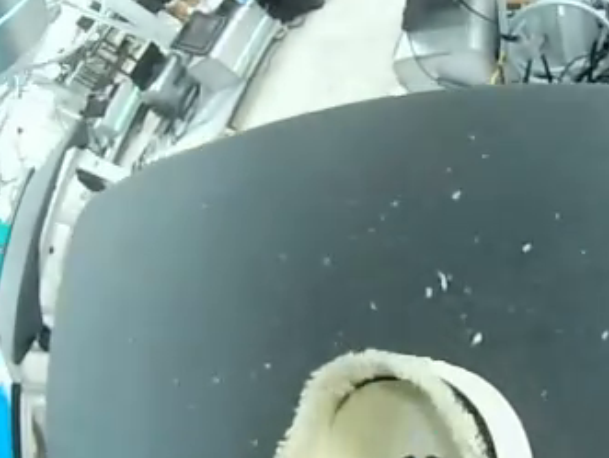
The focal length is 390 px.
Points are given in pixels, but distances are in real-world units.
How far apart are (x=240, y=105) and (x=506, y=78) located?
1.279 metres

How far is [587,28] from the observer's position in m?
0.643

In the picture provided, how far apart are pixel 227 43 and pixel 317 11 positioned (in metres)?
0.507

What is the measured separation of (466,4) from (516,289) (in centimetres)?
92.5

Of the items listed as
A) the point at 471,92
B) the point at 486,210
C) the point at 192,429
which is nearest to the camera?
the point at 486,210

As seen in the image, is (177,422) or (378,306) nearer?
(378,306)

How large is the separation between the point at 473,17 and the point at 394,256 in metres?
0.864

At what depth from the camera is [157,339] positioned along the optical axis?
25.9 centimetres

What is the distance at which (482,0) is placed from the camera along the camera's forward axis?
2.534 ft

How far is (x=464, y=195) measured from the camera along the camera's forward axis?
0.152 metres

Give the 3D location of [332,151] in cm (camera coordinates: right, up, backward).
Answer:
(1.3, 4.2, -21.1)

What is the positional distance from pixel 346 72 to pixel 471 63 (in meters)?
0.738

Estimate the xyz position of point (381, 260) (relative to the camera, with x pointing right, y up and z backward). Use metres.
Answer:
(0.033, -0.013, -0.165)

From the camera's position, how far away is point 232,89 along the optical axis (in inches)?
70.40

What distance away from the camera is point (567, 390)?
0.326ft

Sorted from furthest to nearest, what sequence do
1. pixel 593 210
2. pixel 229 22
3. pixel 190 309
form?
1. pixel 229 22
2. pixel 190 309
3. pixel 593 210

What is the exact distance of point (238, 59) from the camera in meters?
1.724

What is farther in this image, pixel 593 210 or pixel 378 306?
pixel 378 306

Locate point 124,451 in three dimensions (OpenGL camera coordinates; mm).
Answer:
(-160, -161, -256)

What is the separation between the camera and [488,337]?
12.4 cm

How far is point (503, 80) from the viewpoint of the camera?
2.561ft

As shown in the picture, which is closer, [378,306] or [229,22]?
[378,306]

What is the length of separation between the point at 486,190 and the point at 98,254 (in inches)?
15.81
